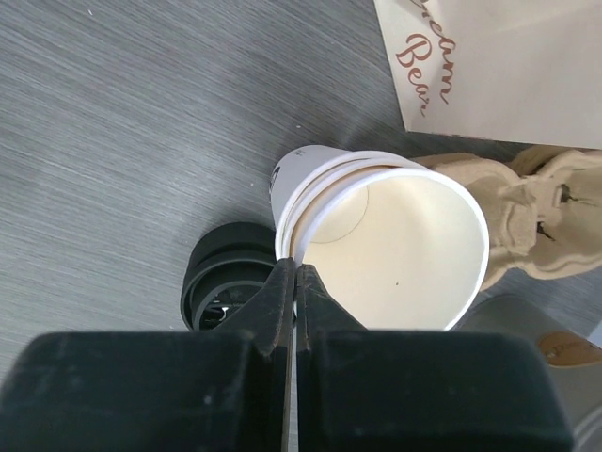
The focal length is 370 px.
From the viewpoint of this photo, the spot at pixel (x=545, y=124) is 16 centimeters away.
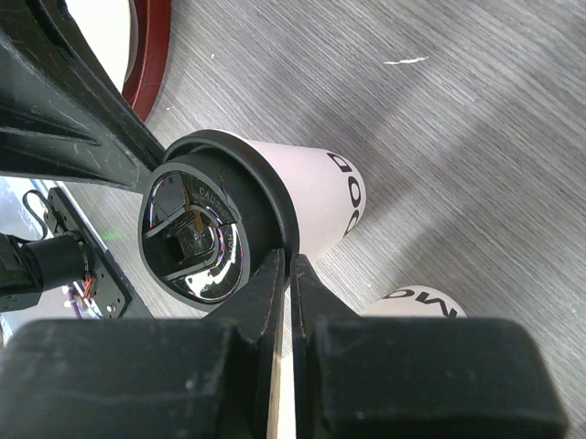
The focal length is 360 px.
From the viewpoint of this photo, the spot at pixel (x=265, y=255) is 14 centimeters away.
